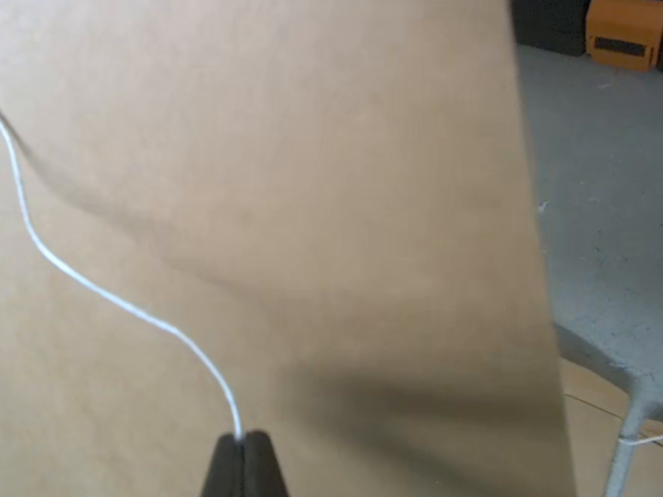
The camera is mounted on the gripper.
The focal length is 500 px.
Q: What's the camera's distance to pixel (408, 109)?
A: Approximately 7.6 cm.
Q: distance camera pixel (381, 83)
A: About 7.5 cm.
Q: Pixel (248, 441) is how far from the camera?
A: 9.3 cm.
